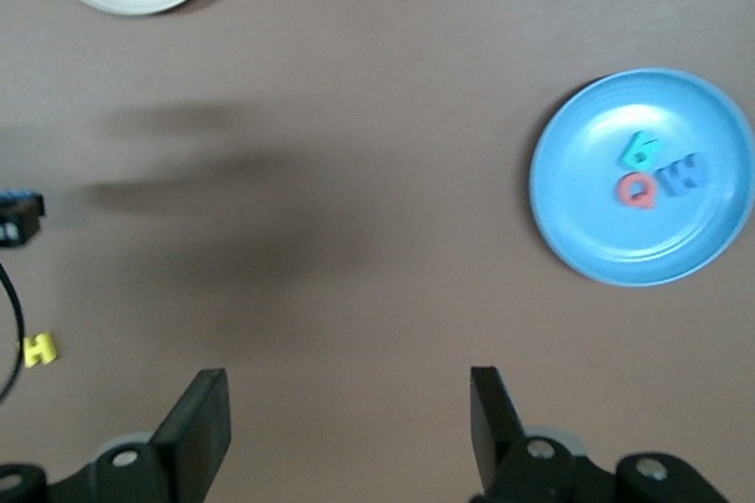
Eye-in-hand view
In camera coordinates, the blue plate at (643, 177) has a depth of 520 millimetres.
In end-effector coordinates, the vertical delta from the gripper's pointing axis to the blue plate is 21 millimetres up.
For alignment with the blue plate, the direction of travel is right.
